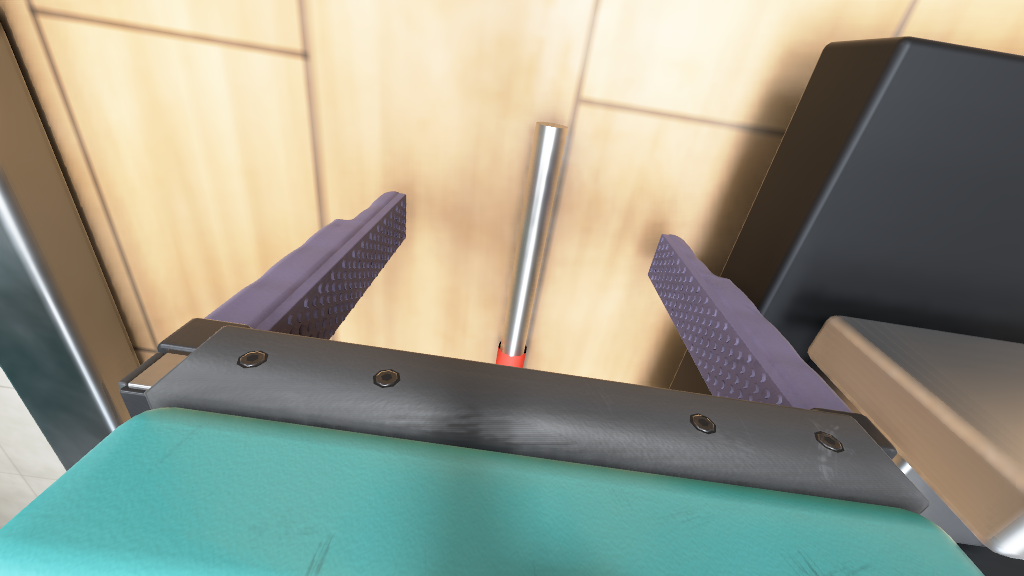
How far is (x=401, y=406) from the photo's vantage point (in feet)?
0.221

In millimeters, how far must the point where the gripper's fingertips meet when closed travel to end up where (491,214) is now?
31

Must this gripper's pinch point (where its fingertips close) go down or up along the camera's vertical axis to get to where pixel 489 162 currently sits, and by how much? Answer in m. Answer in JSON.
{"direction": "up", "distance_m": 0.039}

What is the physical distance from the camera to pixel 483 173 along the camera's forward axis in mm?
213

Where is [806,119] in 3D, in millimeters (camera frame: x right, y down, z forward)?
(115, -66, 156)

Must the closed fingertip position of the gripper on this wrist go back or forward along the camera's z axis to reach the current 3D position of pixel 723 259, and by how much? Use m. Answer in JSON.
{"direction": "forward", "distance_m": 0.023}

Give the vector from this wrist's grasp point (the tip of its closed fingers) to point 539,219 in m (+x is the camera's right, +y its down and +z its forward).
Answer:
(0.004, -0.009, 0.001)

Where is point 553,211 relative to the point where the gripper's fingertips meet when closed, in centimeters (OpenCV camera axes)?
(1.3, -1.5, 1.5)

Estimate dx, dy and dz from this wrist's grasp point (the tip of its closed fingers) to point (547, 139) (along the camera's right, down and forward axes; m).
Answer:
(0.007, -0.043, -0.018)

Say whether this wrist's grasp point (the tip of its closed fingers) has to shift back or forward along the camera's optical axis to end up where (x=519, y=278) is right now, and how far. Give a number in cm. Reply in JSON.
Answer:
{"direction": "forward", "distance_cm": 2.0}

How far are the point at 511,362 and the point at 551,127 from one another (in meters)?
0.140

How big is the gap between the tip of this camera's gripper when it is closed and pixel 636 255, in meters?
0.067

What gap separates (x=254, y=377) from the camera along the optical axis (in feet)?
0.224

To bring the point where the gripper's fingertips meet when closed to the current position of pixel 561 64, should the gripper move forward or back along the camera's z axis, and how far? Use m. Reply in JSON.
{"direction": "back", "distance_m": 0.020}

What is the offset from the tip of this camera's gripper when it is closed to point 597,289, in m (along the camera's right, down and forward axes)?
(0.042, 0.028, 0.037)

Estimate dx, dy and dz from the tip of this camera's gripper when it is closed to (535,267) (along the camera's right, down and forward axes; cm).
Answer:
(0.3, 1.6, 1.6)

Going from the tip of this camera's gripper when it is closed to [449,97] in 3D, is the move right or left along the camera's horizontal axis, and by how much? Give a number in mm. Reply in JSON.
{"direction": "left", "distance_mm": 40}

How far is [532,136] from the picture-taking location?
0.203 meters
